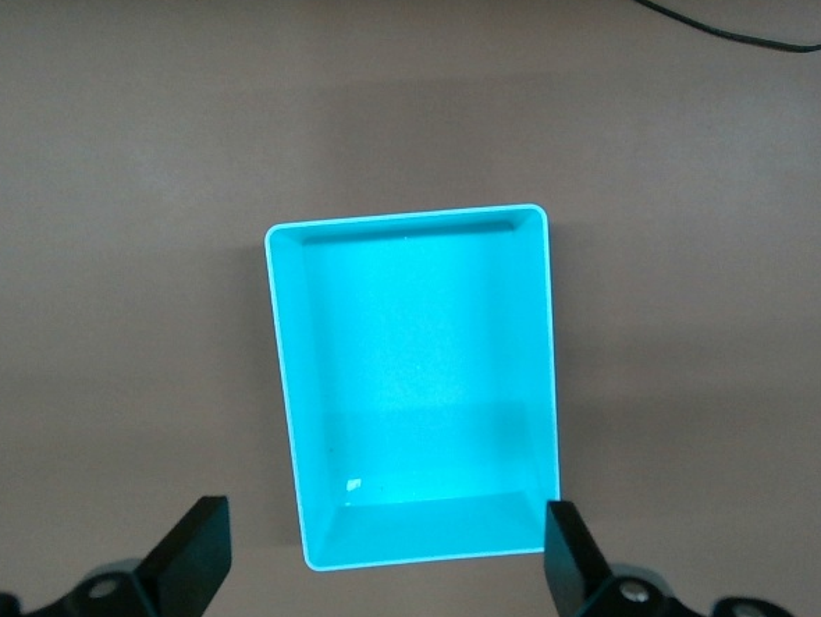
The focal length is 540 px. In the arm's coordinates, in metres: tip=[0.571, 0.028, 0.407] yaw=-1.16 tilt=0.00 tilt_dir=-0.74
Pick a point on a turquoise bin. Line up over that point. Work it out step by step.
Turquoise bin: pixel (413, 316)
Going straight down, the gripper lands at: (412, 328)
Gap right in the picture ≈ 0.002 m
Gap up in the picture ≈ 0.012 m
Picture right, in the arm's axes = (cos(yaw), sin(yaw)) = (cos(-1.16), sin(-1.16)) = (0.399, -0.917)
Picture up, in the arm's axes = (-sin(yaw), cos(yaw)) = (0.917, 0.399)
Move = gap right × picture right + gap up × picture up = 0.002 × (0.399, -0.917) + 0.012 × (0.917, 0.399) = (0.012, 0.003) m
New position = tip + move = (0.571, 0.028) + (0.012, 0.003) = (0.583, 0.031) m
Distance to move = √(0.012² + 0.003²) = 0.012 m
Lined up to begin with (within 0.02 m)? 0.012 < 0.02, so yes
